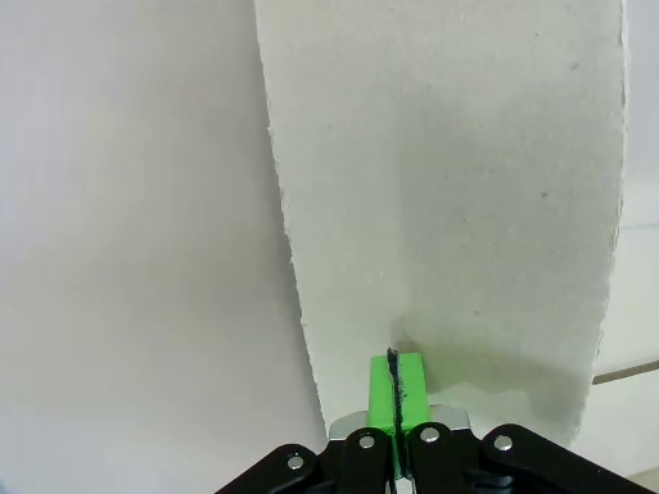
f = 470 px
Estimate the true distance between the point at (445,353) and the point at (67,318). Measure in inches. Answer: About 8.9 in.
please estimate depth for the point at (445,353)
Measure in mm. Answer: About 140 mm.
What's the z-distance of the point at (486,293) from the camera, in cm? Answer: About 12.4 cm.
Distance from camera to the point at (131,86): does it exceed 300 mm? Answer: No.
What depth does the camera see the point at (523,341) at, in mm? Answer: About 121 mm.
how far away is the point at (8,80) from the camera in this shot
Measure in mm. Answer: About 193 mm.
